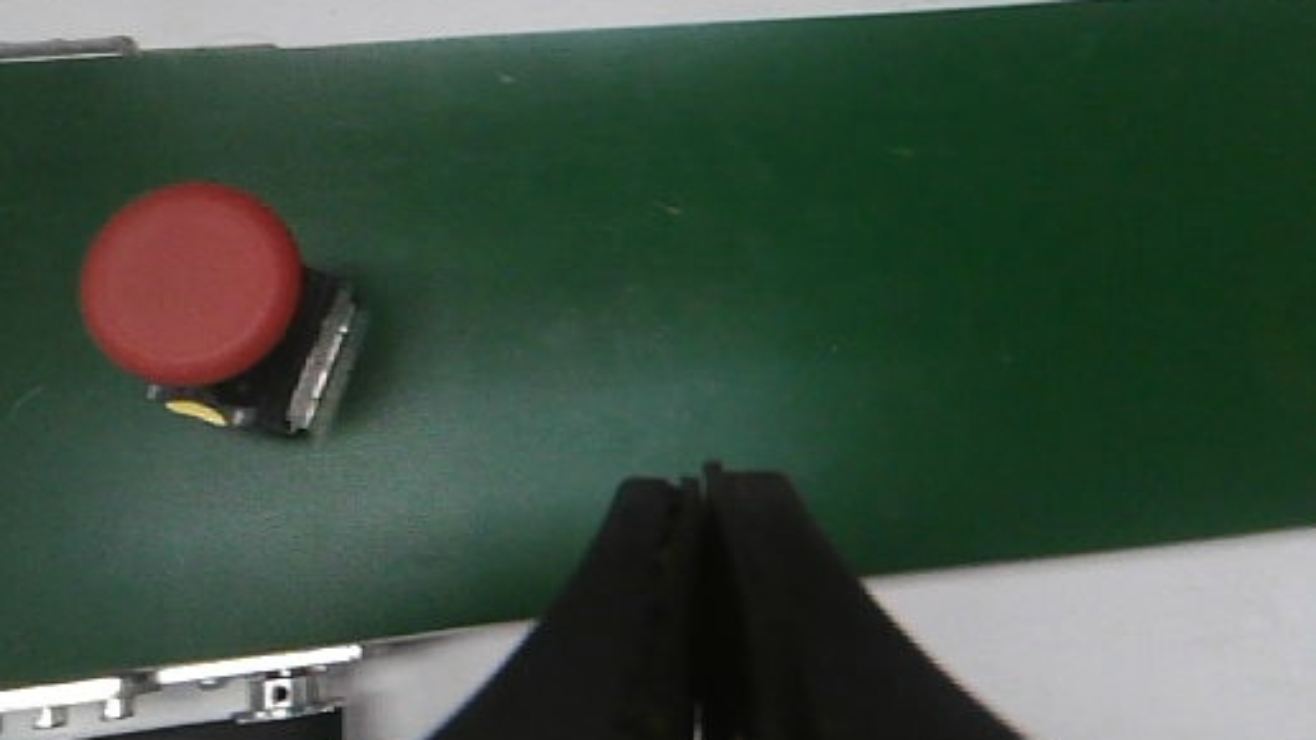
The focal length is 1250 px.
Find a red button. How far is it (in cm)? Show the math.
Location: (192, 276)
Endpoints: (114, 361), (267, 208)
Apparent size = √((267 − 114)² + (361 − 208)²) = 216 px
True size ≈ 4.1 cm
Distance = focal length × true size ÷ apparent size = 1250 × 4.1 ÷ 216 = 23.7 cm
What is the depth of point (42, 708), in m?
0.275
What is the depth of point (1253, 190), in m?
0.333
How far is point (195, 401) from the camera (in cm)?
27.1
